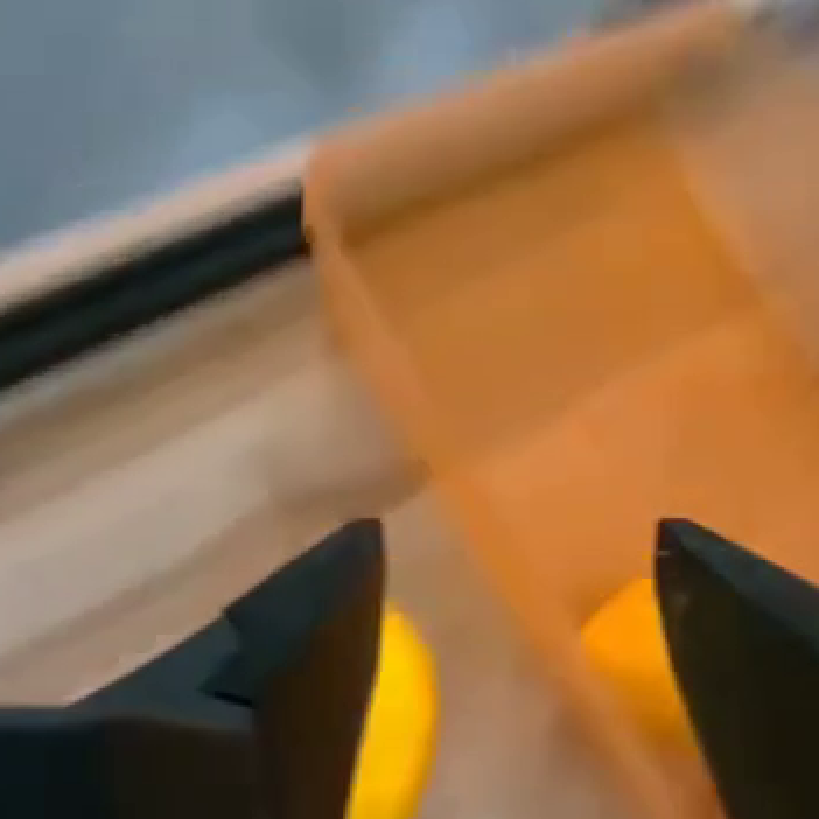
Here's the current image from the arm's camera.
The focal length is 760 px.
Taken left-right from the claw, the yellow lemon at (624, 642) is located 39 millimeters right.
In the wrist view, the vertical jog that puts the tool tip in line with the yellow lemon at (624, 642) is 85 millimeters down.
To line up with the smooth orange bin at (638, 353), the gripper must shift right.
Ignoring sideways offset, the smooth orange bin is ahead of the fingertips along the gripper's pointing direction by 192 millimeters.
